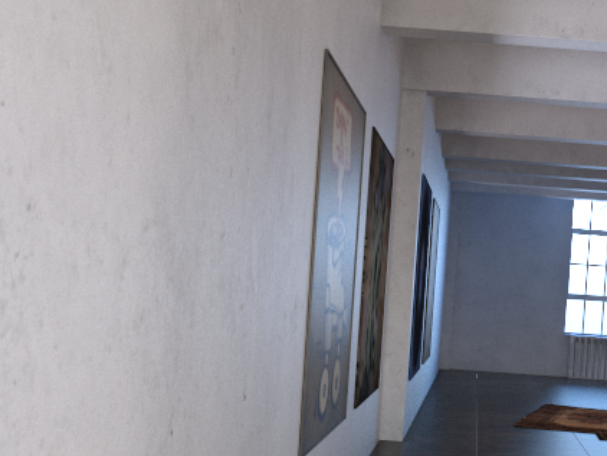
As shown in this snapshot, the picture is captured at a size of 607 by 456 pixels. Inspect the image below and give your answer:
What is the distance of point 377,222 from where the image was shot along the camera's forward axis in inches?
416

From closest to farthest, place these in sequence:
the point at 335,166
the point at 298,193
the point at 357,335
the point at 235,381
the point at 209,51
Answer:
the point at 209,51 → the point at 235,381 → the point at 298,193 → the point at 335,166 → the point at 357,335

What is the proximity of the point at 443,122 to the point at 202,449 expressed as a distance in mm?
11554

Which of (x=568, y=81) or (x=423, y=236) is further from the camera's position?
(x=423, y=236)

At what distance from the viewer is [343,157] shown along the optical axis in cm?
774

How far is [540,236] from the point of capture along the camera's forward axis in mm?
25267

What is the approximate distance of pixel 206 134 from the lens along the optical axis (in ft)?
13.3

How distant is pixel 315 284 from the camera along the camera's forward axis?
683 centimetres

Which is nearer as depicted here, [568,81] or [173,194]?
[173,194]

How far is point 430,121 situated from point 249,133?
31.2 feet

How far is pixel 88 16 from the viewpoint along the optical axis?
286cm

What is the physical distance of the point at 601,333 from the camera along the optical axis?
82.4 ft

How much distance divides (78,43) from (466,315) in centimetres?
2299

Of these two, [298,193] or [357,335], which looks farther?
[357,335]

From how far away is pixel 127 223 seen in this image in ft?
10.6

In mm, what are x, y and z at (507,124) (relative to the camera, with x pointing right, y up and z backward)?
(2438, 1256, -15327)

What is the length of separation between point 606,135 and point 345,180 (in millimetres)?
7982

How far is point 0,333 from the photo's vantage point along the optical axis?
244cm

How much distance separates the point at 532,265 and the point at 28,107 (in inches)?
918

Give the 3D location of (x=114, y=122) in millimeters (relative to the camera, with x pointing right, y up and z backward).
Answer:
(-429, 238, -3082)

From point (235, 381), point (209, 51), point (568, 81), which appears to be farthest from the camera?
point (568, 81)

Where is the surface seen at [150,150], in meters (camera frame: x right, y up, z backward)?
(-0.39, 0.20, -3.41)

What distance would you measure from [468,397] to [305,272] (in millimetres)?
12379
